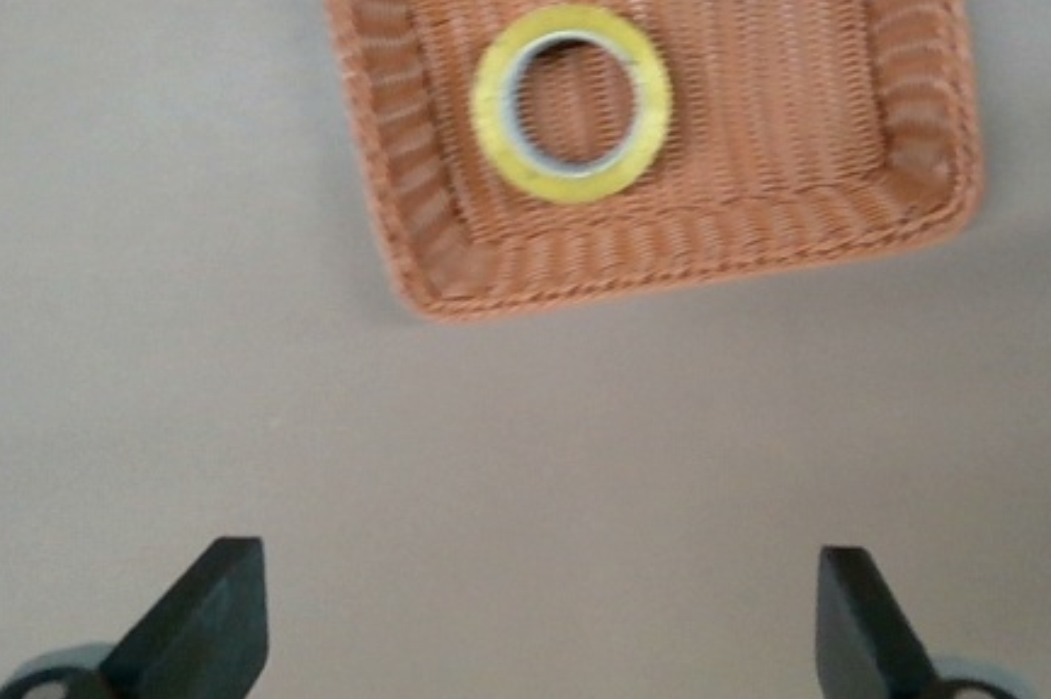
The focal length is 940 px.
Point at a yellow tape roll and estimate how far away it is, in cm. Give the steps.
Location: (537, 173)
Edge pixels: (472, 104), (671, 104)
Size in pixels = 671 - 472 = 199 px
Real size ≈ 11.3 cm
Depth = focal length × real size / size in pixels = 940 × 11.3 / 199 = 53.4 cm
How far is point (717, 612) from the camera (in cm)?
64.2
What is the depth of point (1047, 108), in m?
0.58
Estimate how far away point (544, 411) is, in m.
0.62
